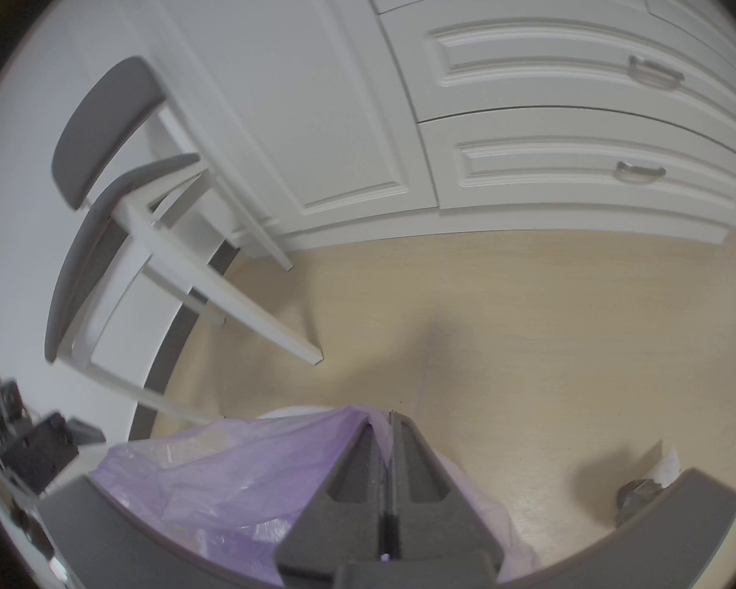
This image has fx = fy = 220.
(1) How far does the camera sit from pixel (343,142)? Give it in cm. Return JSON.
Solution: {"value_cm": 37.4}
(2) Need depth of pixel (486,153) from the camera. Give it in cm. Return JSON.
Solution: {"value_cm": 30.7}
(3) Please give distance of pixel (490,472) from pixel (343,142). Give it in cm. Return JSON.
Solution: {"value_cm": 59.1}
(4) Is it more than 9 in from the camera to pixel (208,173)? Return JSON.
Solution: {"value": true}
